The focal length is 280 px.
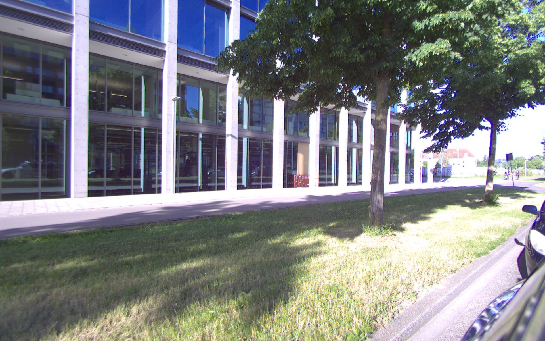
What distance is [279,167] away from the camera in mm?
18775

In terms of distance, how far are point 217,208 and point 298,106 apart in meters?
4.35

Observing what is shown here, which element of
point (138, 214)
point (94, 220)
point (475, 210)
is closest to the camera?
point (94, 220)

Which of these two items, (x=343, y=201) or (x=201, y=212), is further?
(x=343, y=201)

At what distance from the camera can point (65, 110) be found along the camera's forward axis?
41.8 feet

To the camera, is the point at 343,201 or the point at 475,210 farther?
the point at 343,201

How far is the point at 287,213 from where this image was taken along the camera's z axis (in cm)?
920

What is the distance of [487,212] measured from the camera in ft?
29.8

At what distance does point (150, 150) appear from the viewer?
55.2 feet

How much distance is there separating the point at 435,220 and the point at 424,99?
7616 mm

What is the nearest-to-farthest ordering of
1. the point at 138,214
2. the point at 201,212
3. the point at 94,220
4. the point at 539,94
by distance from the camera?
the point at 94,220, the point at 138,214, the point at 201,212, the point at 539,94

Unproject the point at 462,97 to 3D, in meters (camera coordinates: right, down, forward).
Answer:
(8.04, -2.79, 11.69)

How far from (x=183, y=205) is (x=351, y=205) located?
630 cm

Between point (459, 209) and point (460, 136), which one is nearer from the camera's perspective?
point (459, 209)

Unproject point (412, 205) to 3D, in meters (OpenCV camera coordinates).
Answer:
(5.67, 1.47, 11.11)

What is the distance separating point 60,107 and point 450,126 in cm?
1793

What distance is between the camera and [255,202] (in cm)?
1156

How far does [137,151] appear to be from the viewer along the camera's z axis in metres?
14.9

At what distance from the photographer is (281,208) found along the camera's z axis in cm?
1042

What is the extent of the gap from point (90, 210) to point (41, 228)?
2399 millimetres

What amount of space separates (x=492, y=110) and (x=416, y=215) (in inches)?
300

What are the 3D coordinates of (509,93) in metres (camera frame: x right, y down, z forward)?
(10.32, -3.03, 12.10)

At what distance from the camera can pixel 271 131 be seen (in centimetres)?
2084
